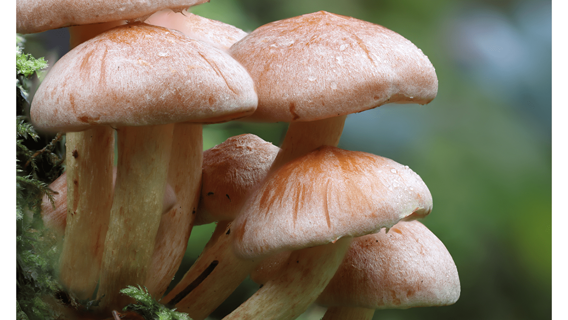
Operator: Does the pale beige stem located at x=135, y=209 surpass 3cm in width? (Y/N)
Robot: N
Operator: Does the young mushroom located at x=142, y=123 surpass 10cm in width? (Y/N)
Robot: N
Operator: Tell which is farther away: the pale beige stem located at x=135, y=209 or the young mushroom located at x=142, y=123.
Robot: pale beige stem
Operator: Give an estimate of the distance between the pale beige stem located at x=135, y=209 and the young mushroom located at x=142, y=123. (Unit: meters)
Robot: 0.034
